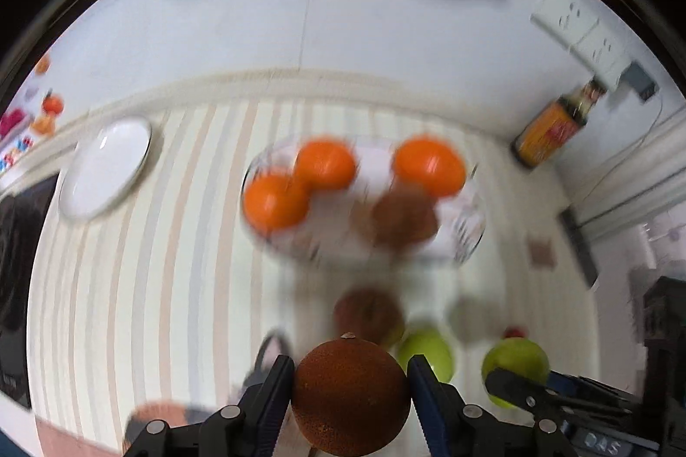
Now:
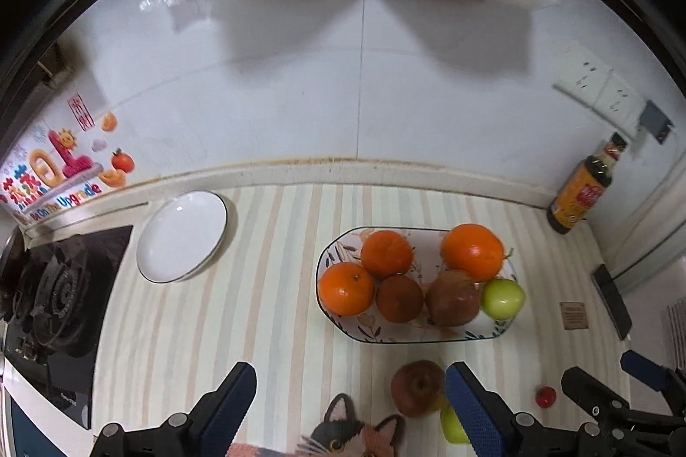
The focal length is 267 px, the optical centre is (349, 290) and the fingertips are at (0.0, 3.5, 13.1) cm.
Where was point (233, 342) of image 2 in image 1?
[151, 277]
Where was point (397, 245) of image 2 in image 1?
[339, 156]
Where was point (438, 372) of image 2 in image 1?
[390, 303]
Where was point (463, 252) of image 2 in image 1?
[417, 167]
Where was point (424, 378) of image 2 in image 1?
[373, 307]
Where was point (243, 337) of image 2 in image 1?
[161, 272]
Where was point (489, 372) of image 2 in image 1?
[449, 302]
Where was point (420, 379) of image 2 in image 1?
[369, 307]
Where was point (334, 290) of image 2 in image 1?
[258, 205]
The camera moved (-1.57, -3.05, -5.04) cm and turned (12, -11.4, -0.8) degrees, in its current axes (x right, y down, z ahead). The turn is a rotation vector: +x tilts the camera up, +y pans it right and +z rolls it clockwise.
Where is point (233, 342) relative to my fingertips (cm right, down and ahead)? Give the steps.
In image 1: (151, 277)
Lens distortion: too large to triangulate
Estimated depth ~ 31.7 cm
Right of the camera ~ -15.0 cm
Down from the camera ~ 6.7 cm
From the fingertips = (right, down, depth) - fingertips = (-15.0, 6.7, 31.7) - (0.0, 3.5, 13.1) = (-15.0, 3.2, 18.6) cm
Between the fingers? no
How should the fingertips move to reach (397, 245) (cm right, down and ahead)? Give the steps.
In image 1: (339, 156)
Lens distortion: too large to triangulate
Estimated depth ~ 30.9 cm
Right of the camera ~ 5.7 cm
Down from the camera ~ -5.3 cm
From the fingertips = (right, down, depth) - fingertips = (5.7, -5.3, 30.9) - (0.0, 3.5, 13.1) = (5.7, -8.8, 17.8) cm
Between the fingers? no
